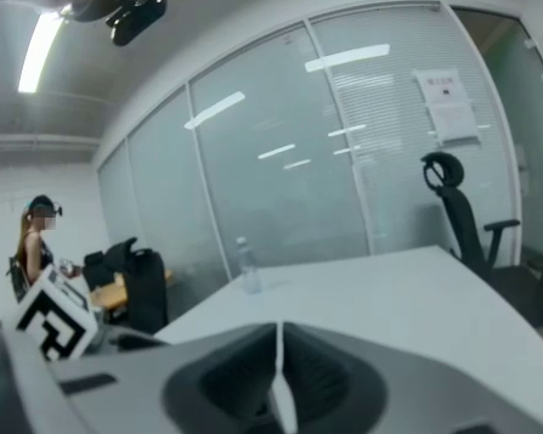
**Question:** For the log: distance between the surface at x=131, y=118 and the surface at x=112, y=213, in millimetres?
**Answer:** 1310

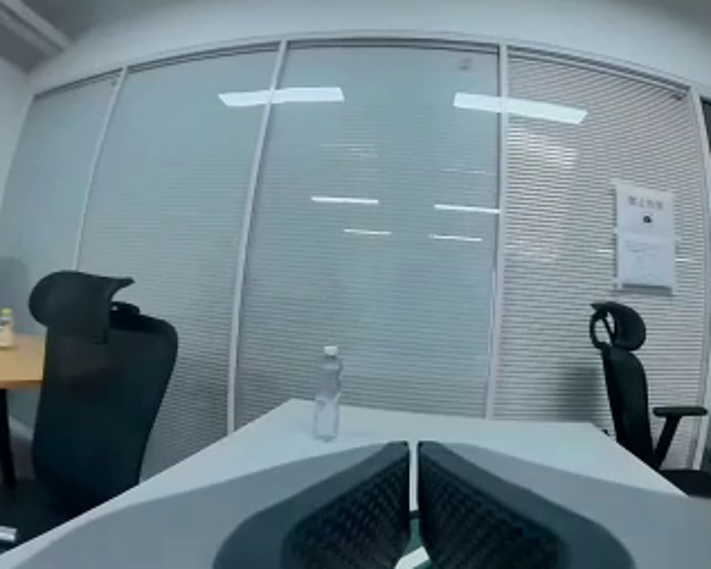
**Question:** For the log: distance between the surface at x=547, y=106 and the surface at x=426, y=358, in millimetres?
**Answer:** 1263

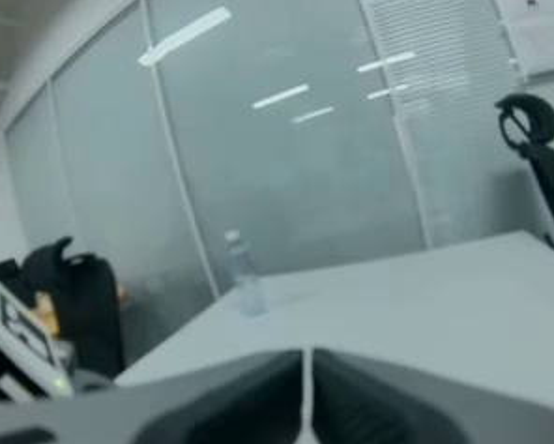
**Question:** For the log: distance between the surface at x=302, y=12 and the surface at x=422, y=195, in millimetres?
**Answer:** 940

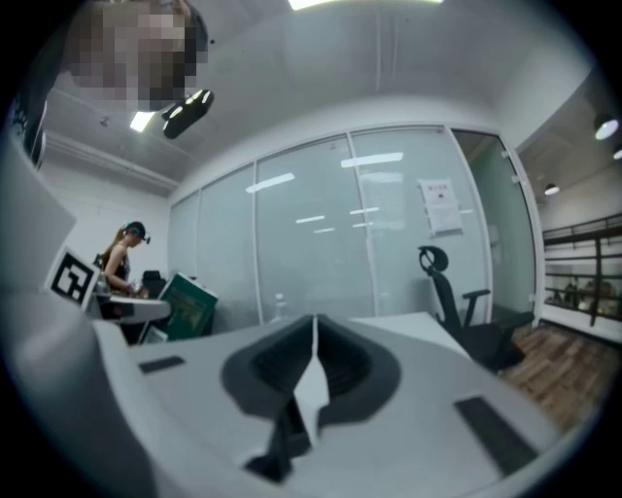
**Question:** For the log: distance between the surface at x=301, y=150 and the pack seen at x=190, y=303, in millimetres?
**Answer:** 1641

